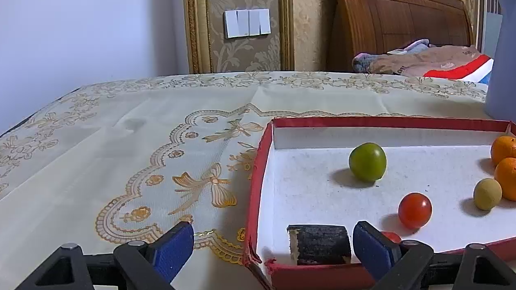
In the real scene, the green fruit at pixel x=366, y=158 and the wooden headboard at pixel x=382, y=14 are separated by 130 cm, point to point.
Looking at the wooden headboard at pixel x=382, y=14 and the green fruit at pixel x=366, y=158, what sits nearer the lens is the green fruit.
For the green fruit at pixel x=366, y=158, the width is 3 cm.
